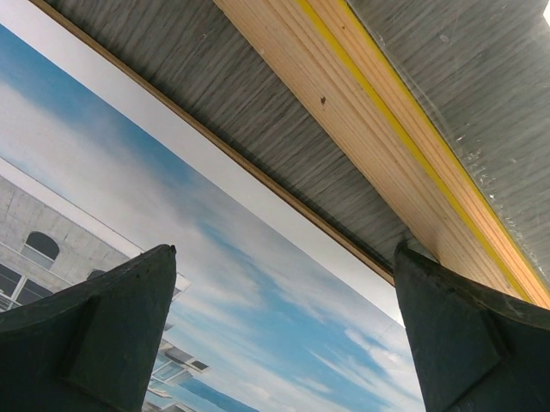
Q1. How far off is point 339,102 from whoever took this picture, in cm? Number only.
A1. 11.1

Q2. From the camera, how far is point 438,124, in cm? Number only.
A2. 11.0

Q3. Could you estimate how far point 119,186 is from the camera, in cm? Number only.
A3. 15.6

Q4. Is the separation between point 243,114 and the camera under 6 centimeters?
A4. no

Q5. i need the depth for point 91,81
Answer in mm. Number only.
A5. 128

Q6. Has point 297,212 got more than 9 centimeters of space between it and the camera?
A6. yes

